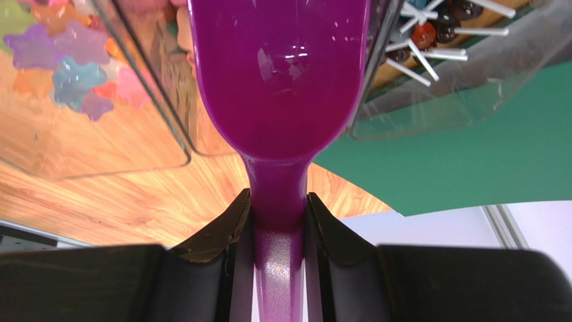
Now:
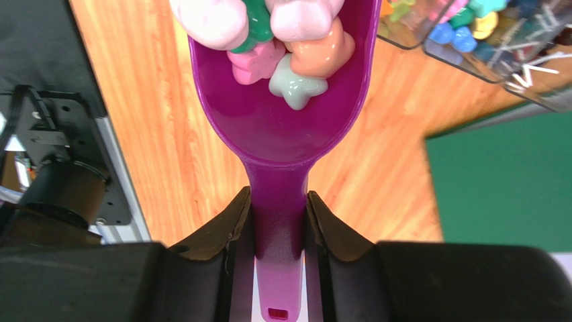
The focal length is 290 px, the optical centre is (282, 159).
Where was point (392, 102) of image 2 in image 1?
[210, 121]
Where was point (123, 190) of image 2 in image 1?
[24, 230]
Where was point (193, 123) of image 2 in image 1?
[13, 184]
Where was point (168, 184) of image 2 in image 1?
[58, 218]
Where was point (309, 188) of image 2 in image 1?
[198, 195]
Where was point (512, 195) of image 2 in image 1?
[431, 171]
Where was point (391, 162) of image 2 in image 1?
hidden
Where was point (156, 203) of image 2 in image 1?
[66, 229]
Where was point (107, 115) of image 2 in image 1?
out of view
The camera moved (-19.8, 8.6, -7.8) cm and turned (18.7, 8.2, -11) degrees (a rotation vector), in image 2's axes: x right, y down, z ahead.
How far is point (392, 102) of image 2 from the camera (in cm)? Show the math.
In image 1: (210, 121)
Lens distortion: small
With the camera's turn undone = (210, 121) rotated by (-18.7, -8.2, 11) degrees = (163, 199)
Shift in x = 163 − 392 = -229 px
Pixels from centre = 163 − 282 = -119 px
Depth = (focal length × move right − pixels from centre × move ahead) ÷ shift = (290 × (-19.8) − (-119) × (-7.8)) ÷ (-229) = (-5742 − 928.2) ÷ (-229) = -6670.2 ÷ (-229) = 29.1 cm
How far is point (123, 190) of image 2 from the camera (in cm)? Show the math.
In image 1: (24, 230)
Lens distortion: small
With the camera's turn undone = (24, 230) rotated by (-18.7, -8.2, 11) degrees = (-128, 291)
Shift in x = -128 − 123 = -251 px
Pixels from centre = -128 − 282 = -410 px
Depth = (focal length × move right − pixels from centre × move ahead) ÷ shift = (290 × (-19.8) − (-410) × (-7.8)) ÷ (-251) = (-5742 − 3198) ÷ (-251) = -8940 ÷ (-251) = 35.6 cm
